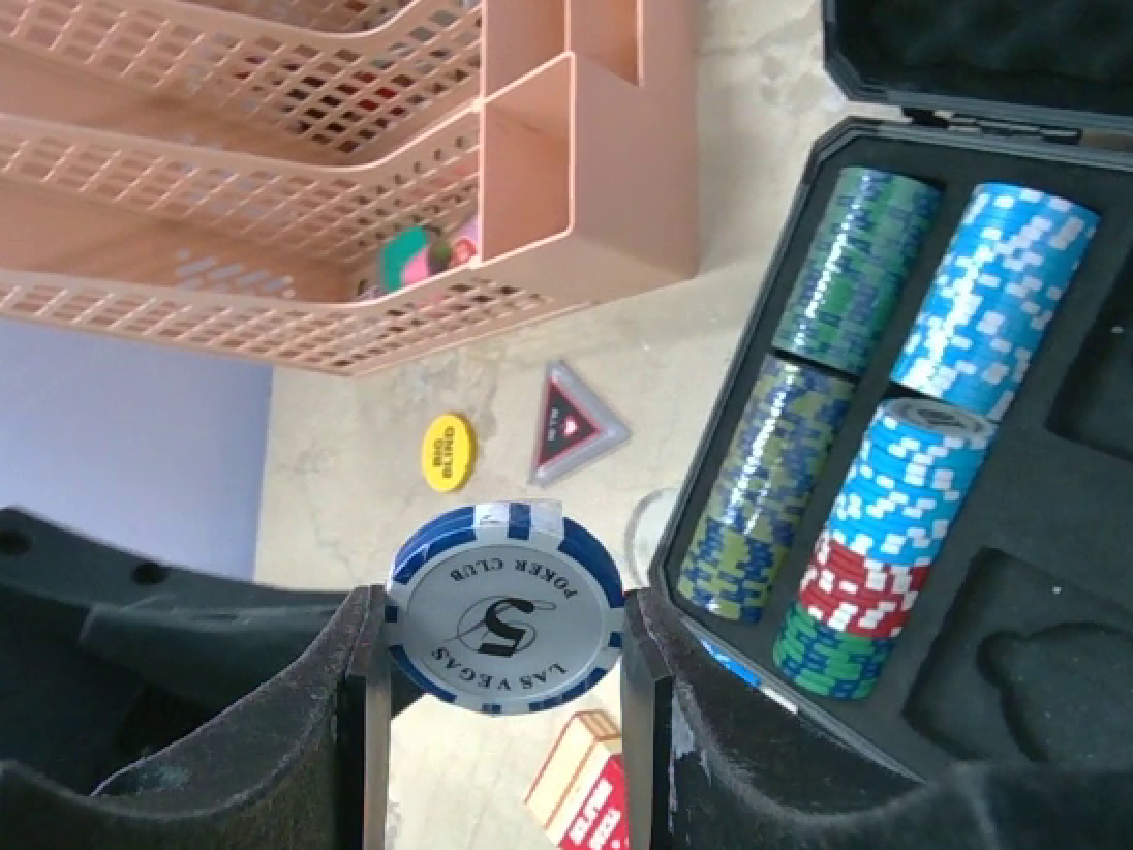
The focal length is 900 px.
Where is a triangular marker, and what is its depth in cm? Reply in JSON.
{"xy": [579, 429], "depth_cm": 48.9}
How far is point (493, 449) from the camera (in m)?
0.56
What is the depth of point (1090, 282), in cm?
27.0
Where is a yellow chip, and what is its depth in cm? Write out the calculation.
Location: (447, 449)
Endpoints: (448, 414), (448, 491)
Apparent size = 491 - 414 = 77 px
Physical size ≈ 5.0 cm
Depth = focal length × physical size / apparent size = 900 × 5.0 / 77 = 58.4 cm
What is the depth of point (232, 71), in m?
0.55
